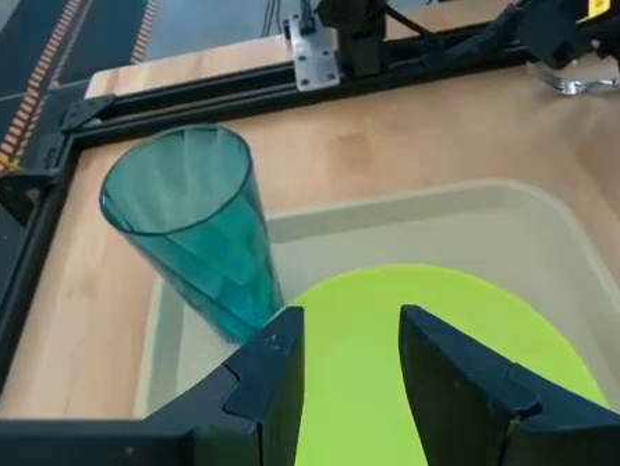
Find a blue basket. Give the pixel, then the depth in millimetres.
can't see any blue basket
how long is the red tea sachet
red tea sachet not found
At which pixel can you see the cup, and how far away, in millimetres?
(198, 232), 242 millimetres
